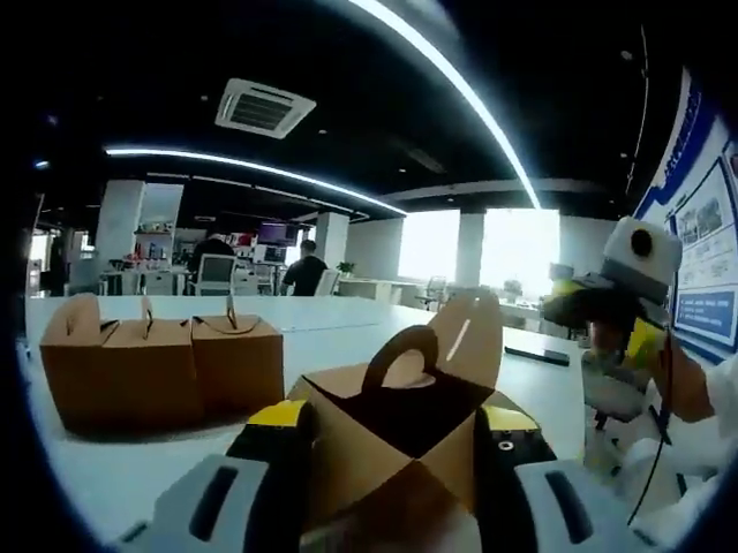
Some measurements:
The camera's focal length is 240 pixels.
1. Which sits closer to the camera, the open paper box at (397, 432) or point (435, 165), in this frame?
open paper box at (397, 432)
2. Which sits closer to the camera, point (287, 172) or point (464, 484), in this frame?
point (464, 484)
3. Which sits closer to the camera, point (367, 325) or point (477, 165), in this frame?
point (367, 325)
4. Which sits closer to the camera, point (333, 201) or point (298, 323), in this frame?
point (298, 323)
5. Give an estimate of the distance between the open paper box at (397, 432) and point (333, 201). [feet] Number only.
18.1
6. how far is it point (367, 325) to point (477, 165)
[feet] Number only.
11.7
